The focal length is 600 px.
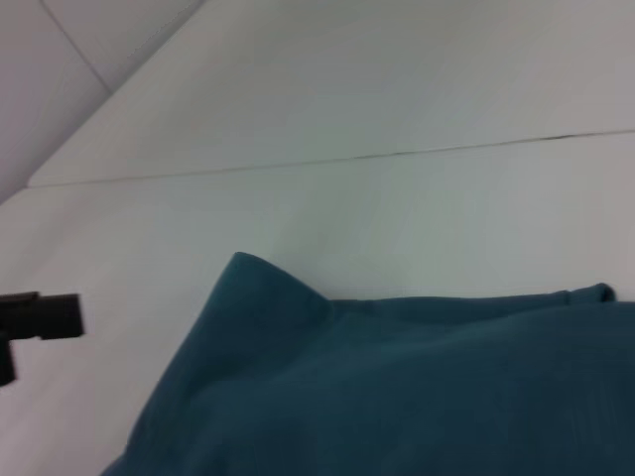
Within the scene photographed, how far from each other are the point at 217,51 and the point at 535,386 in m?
0.70

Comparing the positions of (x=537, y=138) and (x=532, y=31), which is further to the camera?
(x=532, y=31)

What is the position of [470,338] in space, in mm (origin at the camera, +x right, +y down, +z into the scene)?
(68, 45, 279)

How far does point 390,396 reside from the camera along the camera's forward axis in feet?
0.88

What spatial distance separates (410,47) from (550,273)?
0.33 metres

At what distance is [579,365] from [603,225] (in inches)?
3.44

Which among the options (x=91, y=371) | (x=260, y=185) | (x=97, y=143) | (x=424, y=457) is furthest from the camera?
(x=97, y=143)

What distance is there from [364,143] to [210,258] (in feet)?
0.49

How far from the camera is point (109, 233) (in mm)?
571

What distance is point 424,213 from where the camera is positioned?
14.78 inches

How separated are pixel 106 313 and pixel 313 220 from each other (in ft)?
0.59

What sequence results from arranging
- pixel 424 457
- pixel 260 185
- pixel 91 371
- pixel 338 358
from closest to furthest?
pixel 424 457, pixel 338 358, pixel 91 371, pixel 260 185

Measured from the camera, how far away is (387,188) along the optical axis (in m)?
0.41

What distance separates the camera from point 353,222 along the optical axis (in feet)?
1.32

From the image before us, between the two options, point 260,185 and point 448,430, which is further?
point 260,185

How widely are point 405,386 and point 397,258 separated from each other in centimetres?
10.3

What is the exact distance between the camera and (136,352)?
410mm

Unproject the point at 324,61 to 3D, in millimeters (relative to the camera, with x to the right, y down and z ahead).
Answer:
(2, -185, 625)

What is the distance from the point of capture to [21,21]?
82.8 centimetres

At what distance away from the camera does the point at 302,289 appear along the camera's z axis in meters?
0.35

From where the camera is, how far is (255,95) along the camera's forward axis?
2.127ft

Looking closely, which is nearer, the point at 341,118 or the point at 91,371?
the point at 91,371

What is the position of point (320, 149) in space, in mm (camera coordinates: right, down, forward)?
(-2, -76, 497)
